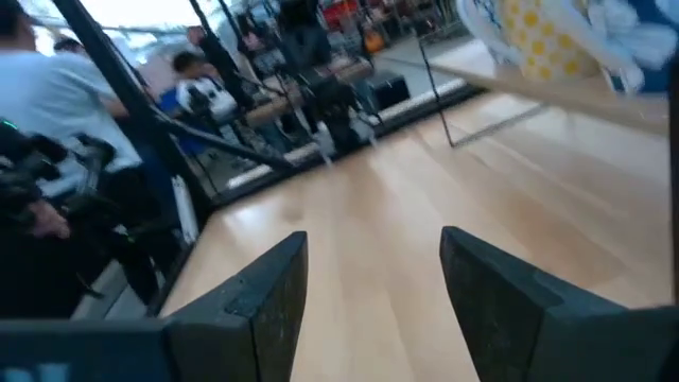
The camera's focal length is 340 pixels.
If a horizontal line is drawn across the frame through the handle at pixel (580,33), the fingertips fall below it.
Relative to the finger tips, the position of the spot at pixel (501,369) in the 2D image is lower.
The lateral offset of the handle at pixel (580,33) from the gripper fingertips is 12.8 cm to the right.
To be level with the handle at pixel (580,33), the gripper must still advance 12.1 cm.
